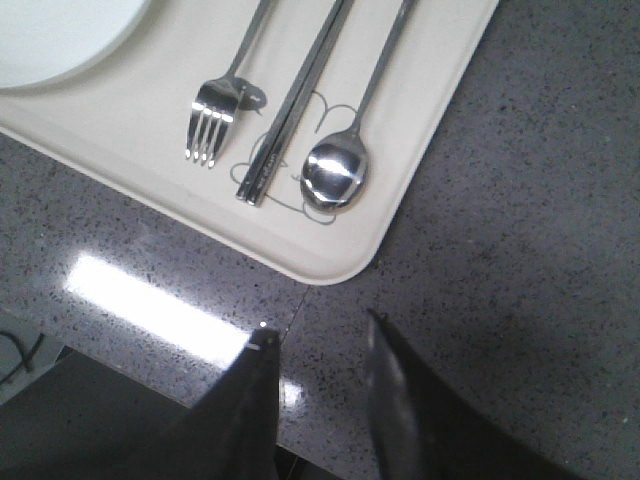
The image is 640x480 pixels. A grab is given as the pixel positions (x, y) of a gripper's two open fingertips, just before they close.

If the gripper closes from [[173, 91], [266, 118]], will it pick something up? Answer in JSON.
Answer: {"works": true}

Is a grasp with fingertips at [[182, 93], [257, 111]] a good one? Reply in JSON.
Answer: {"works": true}

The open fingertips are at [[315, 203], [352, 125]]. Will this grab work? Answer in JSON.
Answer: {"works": false, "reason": "slips"}

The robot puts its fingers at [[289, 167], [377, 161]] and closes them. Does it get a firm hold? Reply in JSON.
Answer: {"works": true}

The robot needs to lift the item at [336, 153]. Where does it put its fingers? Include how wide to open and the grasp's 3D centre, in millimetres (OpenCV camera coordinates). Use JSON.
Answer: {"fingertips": [[284, 159], [386, 168]], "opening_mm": 60, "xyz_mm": [11, -38, 286]}

